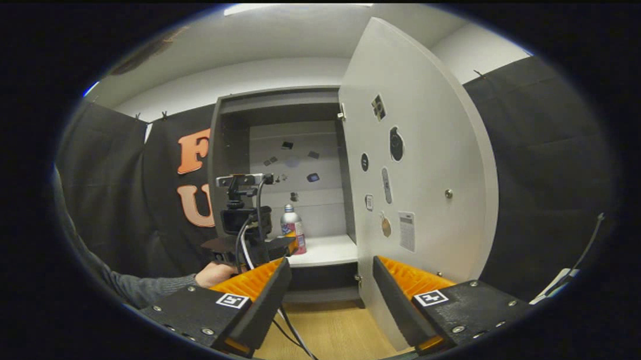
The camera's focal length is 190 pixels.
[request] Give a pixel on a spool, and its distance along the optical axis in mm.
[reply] I can't answer that: there isn't a spool in the photo.
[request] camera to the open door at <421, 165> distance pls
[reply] 176 millimeters
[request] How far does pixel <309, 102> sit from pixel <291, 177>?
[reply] 417 millimeters
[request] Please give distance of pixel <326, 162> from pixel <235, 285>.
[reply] 824 millimeters
